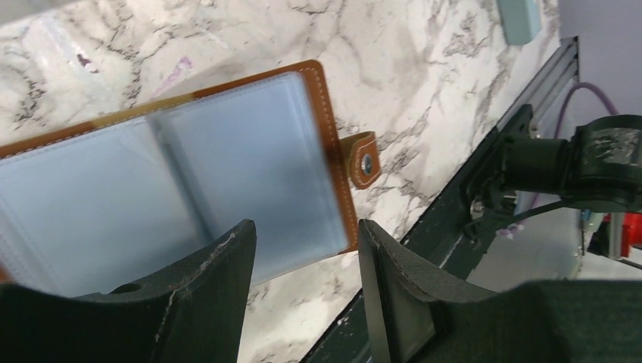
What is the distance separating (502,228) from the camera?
1.357 feet

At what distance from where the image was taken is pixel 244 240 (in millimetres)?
122

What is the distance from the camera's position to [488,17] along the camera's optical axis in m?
0.34

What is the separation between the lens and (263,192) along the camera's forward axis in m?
0.15

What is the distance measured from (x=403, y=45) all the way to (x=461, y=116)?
0.371 ft

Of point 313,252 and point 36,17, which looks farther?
point 313,252

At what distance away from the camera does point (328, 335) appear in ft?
0.78

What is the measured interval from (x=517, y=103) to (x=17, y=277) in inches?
19.18

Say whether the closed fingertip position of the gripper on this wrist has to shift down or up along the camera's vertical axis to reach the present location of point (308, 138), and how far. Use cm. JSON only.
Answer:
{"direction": "up", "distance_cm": 4.0}

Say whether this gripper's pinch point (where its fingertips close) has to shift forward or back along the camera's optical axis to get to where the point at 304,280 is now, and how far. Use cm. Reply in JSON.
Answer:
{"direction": "forward", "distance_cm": 6.7}

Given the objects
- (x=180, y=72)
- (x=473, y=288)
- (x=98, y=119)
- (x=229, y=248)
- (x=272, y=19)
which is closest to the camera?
(x=473, y=288)

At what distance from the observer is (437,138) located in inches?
11.93

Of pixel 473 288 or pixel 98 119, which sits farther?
pixel 98 119

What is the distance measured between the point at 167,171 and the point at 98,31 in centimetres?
6.0

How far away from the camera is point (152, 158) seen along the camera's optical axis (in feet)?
0.44

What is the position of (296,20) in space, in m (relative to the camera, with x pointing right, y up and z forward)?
(-0.016, 0.095, 0.188)

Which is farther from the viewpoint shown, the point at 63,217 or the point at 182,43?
the point at 182,43

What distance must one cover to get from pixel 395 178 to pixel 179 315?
0.727 ft

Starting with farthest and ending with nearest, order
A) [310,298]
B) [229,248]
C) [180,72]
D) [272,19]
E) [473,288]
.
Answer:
[310,298]
[272,19]
[180,72]
[229,248]
[473,288]

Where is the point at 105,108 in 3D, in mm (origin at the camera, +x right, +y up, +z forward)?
(-89, 31, 133)

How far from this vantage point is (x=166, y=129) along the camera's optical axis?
0.448 ft

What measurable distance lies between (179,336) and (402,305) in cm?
4.8

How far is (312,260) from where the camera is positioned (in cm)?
17.3

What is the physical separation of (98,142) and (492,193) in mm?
370

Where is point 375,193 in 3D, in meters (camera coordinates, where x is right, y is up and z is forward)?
(0.039, -0.006, 0.254)

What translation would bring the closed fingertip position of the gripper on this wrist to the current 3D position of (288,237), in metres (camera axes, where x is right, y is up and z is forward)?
(-0.010, -0.007, 0.015)

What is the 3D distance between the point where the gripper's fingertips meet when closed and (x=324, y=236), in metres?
0.02
